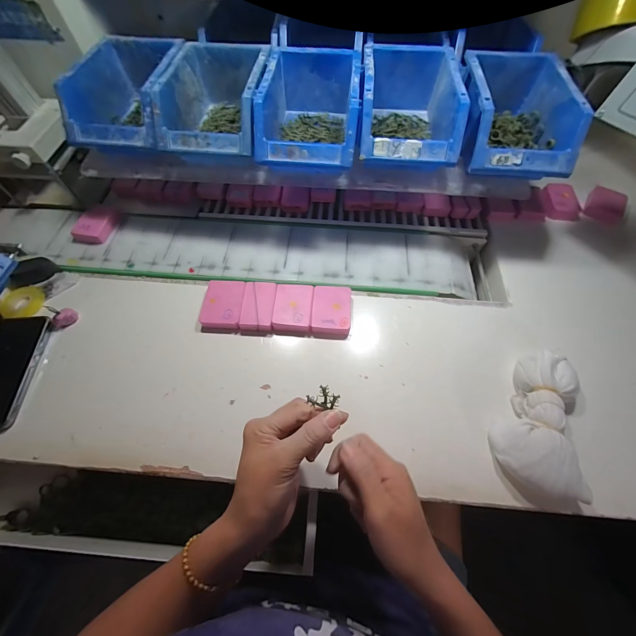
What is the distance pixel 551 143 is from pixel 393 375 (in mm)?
360

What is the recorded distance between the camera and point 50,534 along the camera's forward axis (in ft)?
1.215

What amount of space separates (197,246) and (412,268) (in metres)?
0.341

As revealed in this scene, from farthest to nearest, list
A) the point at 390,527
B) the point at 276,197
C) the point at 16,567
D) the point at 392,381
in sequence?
the point at 16,567 > the point at 276,197 > the point at 392,381 > the point at 390,527

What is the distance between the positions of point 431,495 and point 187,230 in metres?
0.507

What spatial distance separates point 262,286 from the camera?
41.5 centimetres

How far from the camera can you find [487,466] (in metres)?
0.324

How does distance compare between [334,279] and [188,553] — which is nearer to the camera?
[188,553]

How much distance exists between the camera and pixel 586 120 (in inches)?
12.99

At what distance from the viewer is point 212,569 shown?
0.226 meters

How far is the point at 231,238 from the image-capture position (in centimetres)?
47.0

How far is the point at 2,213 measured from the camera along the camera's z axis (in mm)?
497

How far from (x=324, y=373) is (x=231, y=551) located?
20.2 cm

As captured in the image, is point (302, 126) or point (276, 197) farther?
point (276, 197)

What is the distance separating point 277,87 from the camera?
383 mm

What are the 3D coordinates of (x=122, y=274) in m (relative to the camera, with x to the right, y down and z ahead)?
(-0.296, -0.066, 0.437)

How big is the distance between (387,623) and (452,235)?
52.2 centimetres

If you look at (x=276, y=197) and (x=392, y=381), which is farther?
(x=276, y=197)

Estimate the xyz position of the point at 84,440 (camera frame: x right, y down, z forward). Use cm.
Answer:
(-27.1, 14.2, 33.5)

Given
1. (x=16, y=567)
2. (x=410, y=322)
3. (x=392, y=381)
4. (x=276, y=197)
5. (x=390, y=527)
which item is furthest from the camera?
(x=16, y=567)

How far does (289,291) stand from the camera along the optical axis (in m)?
0.403

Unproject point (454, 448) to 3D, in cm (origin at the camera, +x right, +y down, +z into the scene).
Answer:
(15.8, 15.0, 33.2)

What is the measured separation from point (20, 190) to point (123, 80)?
0.881 feet
